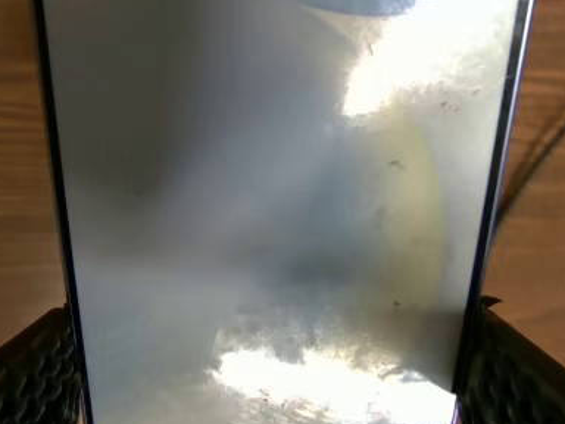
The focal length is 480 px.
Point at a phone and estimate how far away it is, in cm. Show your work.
Location: (281, 40)
Endpoints: (52, 167), (500, 167)
Apparent size = 500 - 52 = 448 px
True size ≈ 7.6 cm
Depth = focal length · true size / apparent size = 480 · 7.6 / 448 = 8.1 cm
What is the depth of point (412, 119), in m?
0.078
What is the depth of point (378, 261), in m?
0.085
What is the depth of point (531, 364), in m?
0.067
